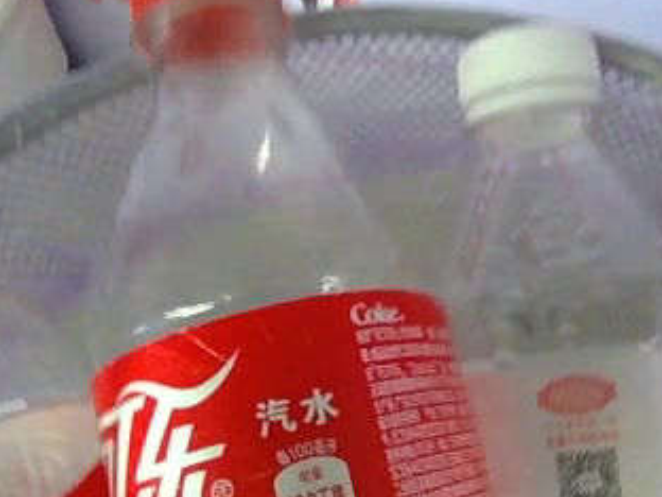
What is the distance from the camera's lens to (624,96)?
196 millimetres

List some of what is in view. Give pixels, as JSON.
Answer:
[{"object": "red-label bottle", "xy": [270, 457]}, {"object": "white-cap bottle", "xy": [588, 436]}]

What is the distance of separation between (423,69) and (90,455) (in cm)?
12.2

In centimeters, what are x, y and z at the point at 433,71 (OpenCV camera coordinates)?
(2.7, -4.5, 21.0)

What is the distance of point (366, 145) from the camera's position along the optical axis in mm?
232

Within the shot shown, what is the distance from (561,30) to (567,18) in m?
0.264

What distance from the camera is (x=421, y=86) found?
214 mm

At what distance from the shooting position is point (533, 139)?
180mm

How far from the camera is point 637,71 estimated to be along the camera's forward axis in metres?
0.190

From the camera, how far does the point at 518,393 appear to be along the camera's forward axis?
16.2 cm

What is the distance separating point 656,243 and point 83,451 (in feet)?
0.392

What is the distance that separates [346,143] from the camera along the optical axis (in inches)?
9.07

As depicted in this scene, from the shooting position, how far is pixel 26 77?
0.512m

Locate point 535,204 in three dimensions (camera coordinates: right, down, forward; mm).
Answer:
(45, -10, 177)
